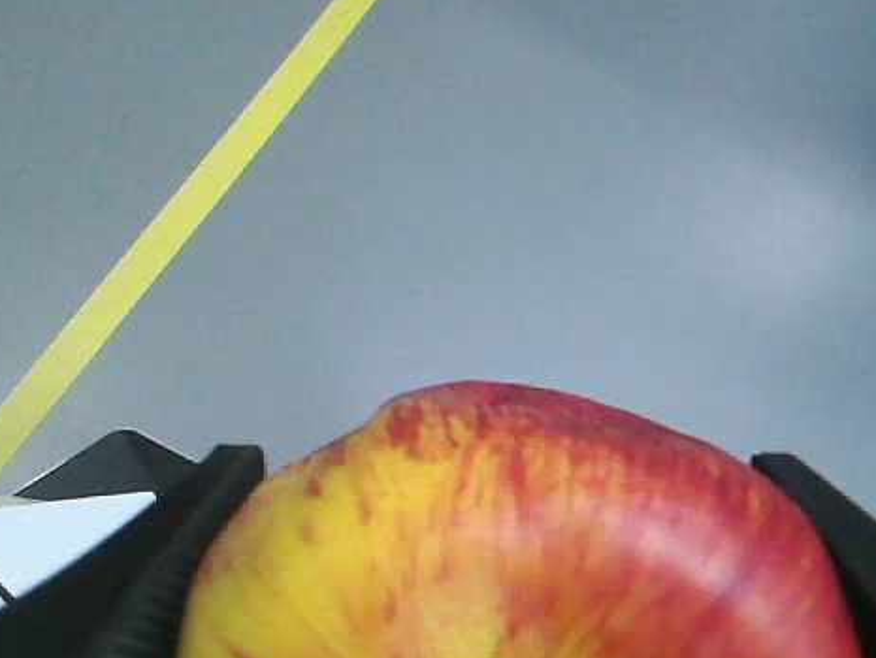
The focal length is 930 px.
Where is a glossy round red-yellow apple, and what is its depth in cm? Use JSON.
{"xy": [507, 577], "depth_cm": 7.9}
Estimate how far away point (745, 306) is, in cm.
125.6
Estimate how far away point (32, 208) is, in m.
1.25
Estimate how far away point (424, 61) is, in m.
1.39
